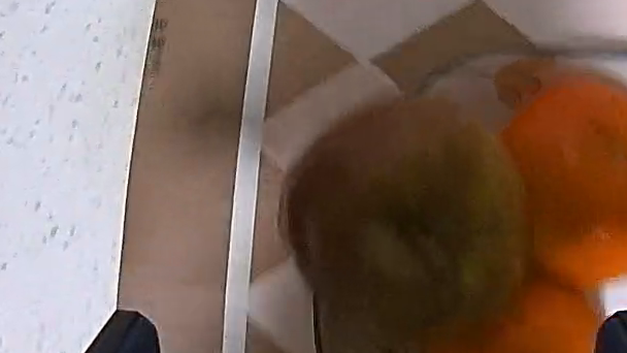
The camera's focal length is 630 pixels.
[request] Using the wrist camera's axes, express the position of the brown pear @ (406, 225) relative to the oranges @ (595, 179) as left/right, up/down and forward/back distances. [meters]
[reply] left by 0.054 m, down by 0.008 m, back by 0.029 m
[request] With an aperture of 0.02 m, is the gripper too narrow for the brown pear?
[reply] yes
